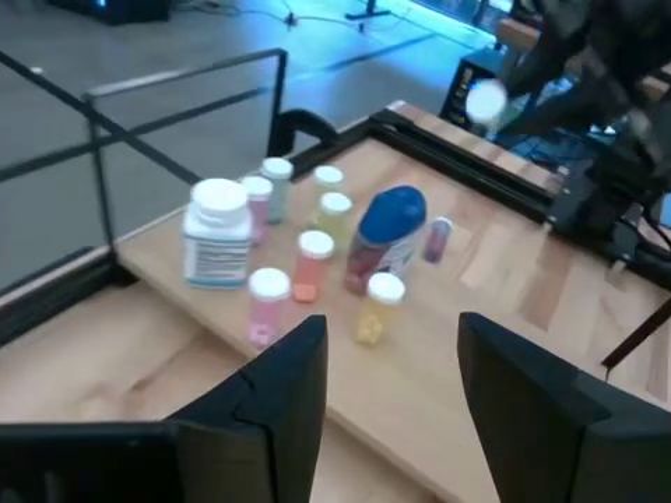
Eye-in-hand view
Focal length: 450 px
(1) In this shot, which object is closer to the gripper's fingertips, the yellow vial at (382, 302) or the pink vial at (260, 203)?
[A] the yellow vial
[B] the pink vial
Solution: [A] the yellow vial
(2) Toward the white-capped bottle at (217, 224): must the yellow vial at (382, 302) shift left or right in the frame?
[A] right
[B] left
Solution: [B] left
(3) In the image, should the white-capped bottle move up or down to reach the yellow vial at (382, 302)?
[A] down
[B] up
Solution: [A] down
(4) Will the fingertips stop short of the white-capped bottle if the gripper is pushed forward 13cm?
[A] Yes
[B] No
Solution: [A] Yes
